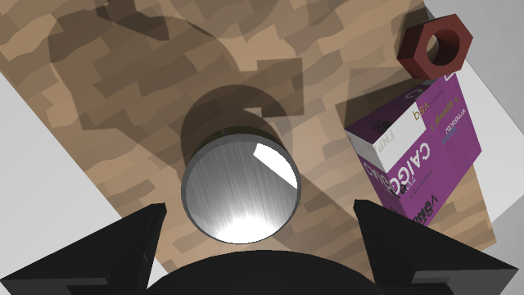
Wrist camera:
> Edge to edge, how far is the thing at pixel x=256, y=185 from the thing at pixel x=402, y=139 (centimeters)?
Around 4.9 cm.
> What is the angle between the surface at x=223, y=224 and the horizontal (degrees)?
Around 0°.
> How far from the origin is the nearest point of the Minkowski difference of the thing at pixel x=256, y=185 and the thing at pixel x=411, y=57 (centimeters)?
Around 10.8 cm.
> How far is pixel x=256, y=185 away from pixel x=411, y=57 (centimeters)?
Around 14.0 cm.
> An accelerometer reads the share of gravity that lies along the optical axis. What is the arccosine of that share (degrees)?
Around 17°.
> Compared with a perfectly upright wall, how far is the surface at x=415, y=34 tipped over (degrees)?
Around 0°.
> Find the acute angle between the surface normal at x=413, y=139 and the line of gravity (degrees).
Around 26°.
